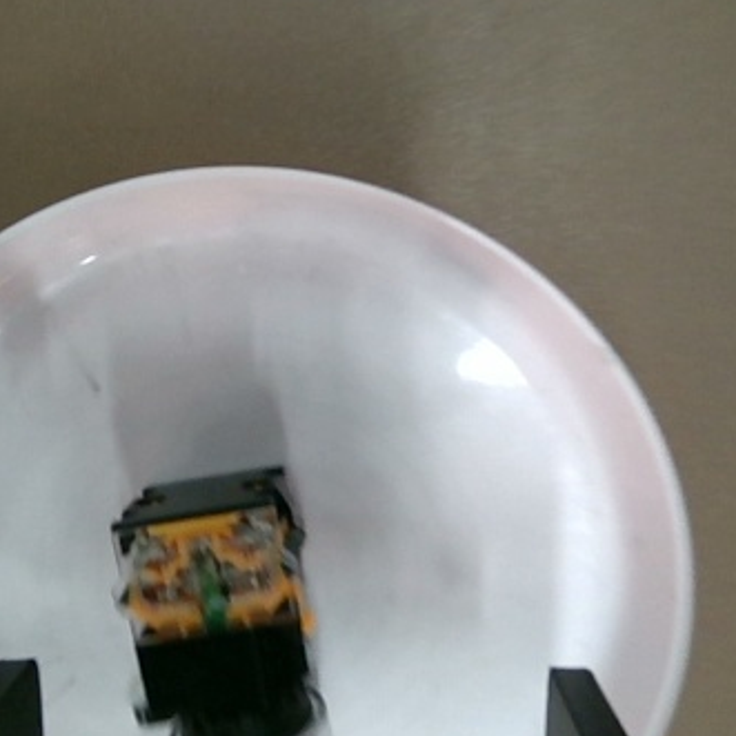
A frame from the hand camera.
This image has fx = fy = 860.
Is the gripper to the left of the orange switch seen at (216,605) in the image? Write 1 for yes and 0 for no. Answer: 0
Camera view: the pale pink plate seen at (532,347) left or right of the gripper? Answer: right
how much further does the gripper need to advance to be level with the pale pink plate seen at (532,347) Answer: ~0.021 metres
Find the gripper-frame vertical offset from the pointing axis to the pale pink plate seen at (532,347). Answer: up by 0.063 metres
